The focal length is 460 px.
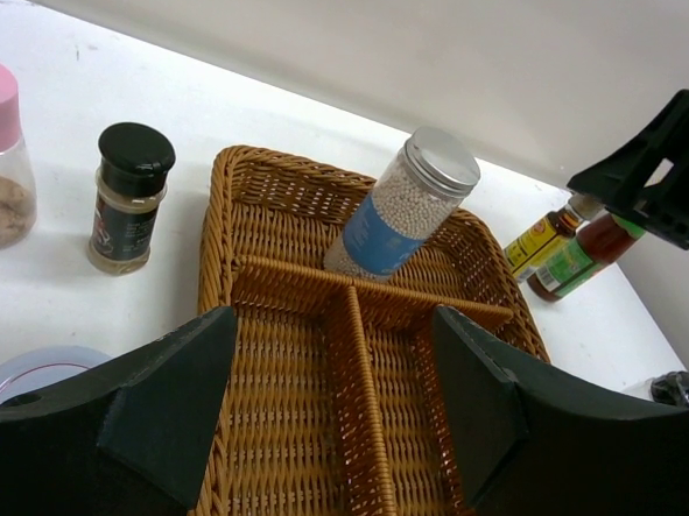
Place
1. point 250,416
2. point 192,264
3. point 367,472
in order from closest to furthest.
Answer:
1. point 367,472
2. point 250,416
3. point 192,264

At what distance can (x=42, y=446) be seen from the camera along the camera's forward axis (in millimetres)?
57

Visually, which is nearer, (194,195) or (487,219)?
(194,195)

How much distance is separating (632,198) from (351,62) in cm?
39.8

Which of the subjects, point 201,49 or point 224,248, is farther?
point 201,49

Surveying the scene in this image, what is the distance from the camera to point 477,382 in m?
0.096

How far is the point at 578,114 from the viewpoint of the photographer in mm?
751

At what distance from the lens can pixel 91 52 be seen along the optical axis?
0.455 meters

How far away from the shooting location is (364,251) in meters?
0.362

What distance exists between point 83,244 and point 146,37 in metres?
0.339

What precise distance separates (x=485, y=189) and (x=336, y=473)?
0.509 meters

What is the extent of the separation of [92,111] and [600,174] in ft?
1.507

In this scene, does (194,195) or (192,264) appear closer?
(192,264)

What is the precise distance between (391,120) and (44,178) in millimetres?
494

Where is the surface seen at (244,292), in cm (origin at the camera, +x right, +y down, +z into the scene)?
(-7.2, 2.5, 32.8)

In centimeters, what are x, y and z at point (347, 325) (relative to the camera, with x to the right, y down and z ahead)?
(0.3, 4.8, 32.5)

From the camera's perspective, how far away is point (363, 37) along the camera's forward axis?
1.950ft

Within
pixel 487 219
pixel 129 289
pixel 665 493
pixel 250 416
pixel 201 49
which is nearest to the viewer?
pixel 665 493

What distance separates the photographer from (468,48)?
62.7cm

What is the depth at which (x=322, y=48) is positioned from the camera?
1.958 feet

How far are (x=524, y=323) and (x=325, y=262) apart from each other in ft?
0.616

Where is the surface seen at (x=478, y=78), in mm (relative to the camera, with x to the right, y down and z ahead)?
(197, -263, 668)

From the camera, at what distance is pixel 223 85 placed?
527mm
